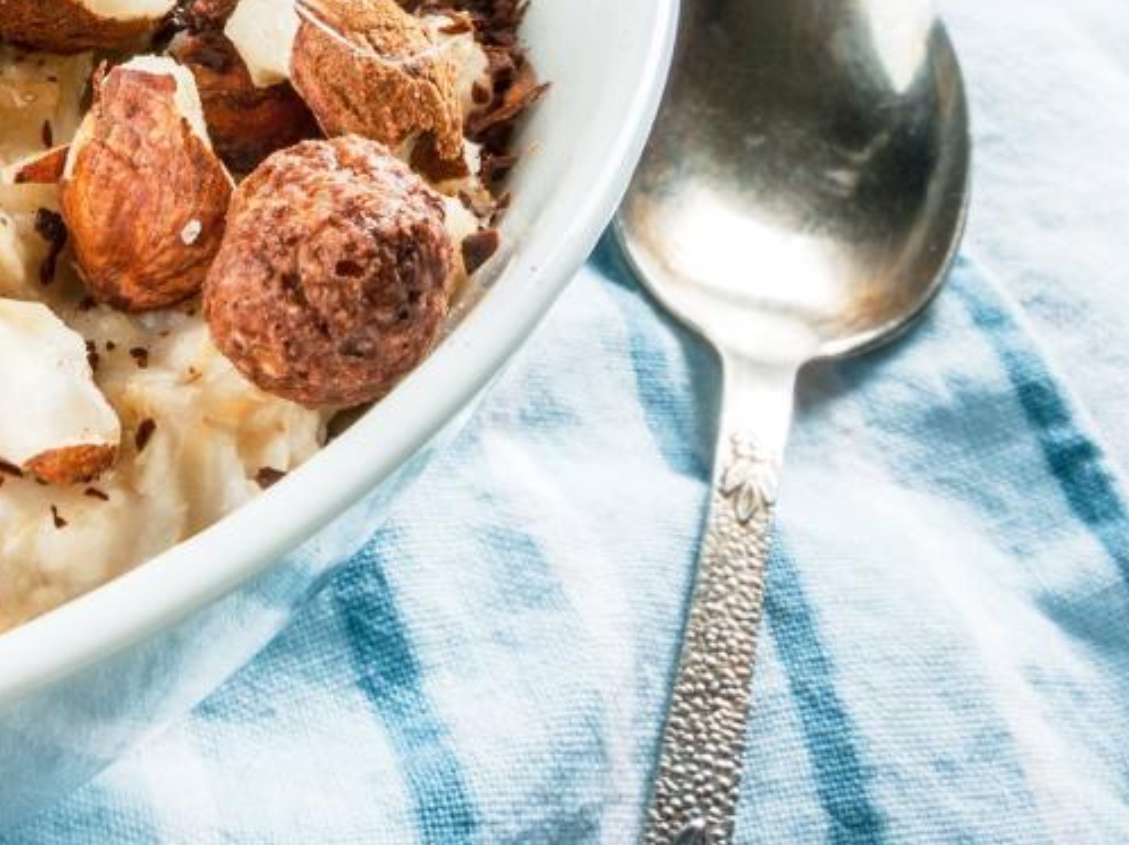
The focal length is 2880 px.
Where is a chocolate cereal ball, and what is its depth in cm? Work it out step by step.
Pixel: (329, 272)
Opposite edges: (289, 399), (379, 143)
Apparent span = √((379 - 289)² + (399 - 143)²) = 271 px
Physical span ≈ 1.6 cm
Depth = focal length × physical span / apparent span = 2880 × 1.6 / 271 = 17.0 cm
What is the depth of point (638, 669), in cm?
20.2
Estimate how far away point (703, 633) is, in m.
0.202
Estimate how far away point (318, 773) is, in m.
0.193
